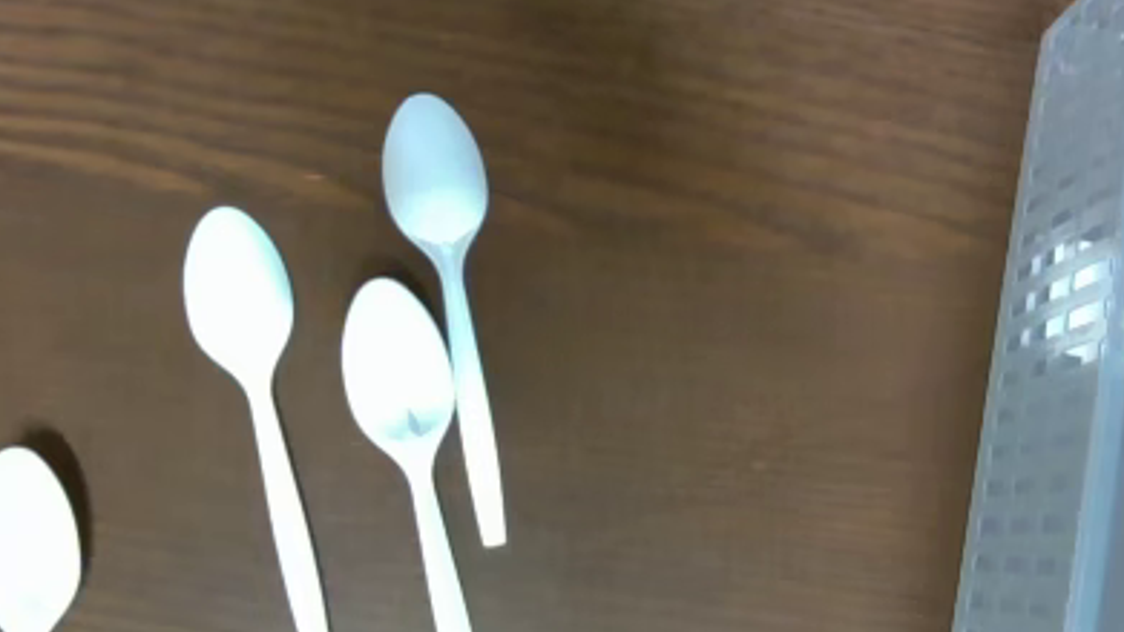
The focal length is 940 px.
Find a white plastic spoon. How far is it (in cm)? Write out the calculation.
Position in the image: (438, 193)
Edges: (417, 95), (505, 537)
Apparent size = √((505 - 417)² + (537 - 95)²) = 451 px
Physical size ≈ 16.6 cm
Distance = focal length × physical size / apparent size = 940 × 16.6 / 451 = 34.6 cm
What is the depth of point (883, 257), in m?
0.355
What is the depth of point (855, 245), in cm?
35.4
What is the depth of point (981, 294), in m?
0.356
